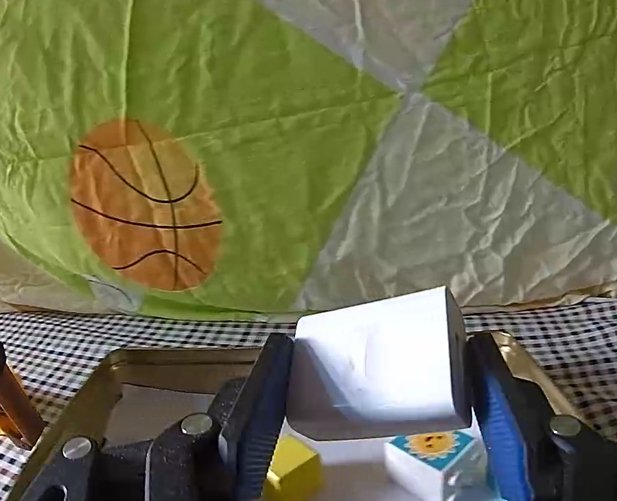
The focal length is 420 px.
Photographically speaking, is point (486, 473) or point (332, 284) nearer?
point (486, 473)

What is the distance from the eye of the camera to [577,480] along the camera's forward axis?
0.05 meters

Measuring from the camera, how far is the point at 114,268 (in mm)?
383

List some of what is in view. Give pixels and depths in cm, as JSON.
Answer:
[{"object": "tray", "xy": [112, 373], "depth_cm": 27.8}]

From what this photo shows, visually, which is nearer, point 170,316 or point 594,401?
point 594,401

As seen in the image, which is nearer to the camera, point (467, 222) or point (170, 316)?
point (467, 222)

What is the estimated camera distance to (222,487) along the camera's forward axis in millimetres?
70

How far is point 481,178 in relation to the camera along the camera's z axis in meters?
0.34

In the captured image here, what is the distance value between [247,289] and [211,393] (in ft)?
0.38

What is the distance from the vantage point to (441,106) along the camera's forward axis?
32.8 centimetres

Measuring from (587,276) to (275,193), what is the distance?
12.66 inches

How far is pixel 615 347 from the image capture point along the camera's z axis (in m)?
0.29

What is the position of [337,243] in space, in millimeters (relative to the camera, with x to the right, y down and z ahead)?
(25, -6, 368)

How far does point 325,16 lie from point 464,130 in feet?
0.51

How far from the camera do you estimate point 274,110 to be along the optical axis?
33.4 cm

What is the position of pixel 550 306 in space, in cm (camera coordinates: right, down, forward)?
(24.5, 6.0, 38.0)

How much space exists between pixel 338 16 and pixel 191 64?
0.424 feet

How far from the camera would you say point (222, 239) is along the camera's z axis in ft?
1.21
